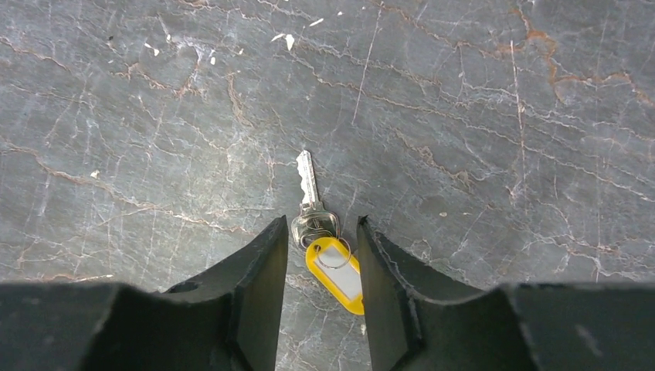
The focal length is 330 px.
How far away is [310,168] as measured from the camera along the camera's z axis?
0.177 meters

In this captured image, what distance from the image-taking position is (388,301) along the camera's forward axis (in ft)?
0.282

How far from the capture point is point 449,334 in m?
0.050

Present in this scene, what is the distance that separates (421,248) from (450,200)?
3.0cm

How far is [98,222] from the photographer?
18.1 cm

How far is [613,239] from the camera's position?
6.87 inches

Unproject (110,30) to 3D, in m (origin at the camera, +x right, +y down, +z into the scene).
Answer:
(-0.116, -0.084, 0.178)

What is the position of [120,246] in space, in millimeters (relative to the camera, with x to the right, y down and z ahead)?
(-112, 33, 181)

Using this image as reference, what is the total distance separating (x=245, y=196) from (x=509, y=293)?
0.155m

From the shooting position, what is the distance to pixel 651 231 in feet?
0.571

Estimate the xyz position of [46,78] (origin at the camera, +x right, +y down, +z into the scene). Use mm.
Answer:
(-152, -59, 180)

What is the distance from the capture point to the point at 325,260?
0.177 m

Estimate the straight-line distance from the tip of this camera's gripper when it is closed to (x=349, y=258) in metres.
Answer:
0.036

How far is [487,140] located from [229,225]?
0.144 m

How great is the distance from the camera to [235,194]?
0.586ft

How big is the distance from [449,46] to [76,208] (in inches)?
8.61

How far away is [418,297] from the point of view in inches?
2.53

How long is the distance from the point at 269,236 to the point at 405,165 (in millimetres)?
91

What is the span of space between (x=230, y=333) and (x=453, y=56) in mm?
169

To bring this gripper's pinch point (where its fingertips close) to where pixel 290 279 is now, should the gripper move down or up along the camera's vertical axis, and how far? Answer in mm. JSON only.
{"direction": "down", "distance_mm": 33}

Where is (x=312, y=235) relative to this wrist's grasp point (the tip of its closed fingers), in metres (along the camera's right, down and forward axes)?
(-0.006, 0.009, 0.028)

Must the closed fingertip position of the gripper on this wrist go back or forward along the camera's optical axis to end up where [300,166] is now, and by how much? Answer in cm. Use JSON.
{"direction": "forward", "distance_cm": 2.8}
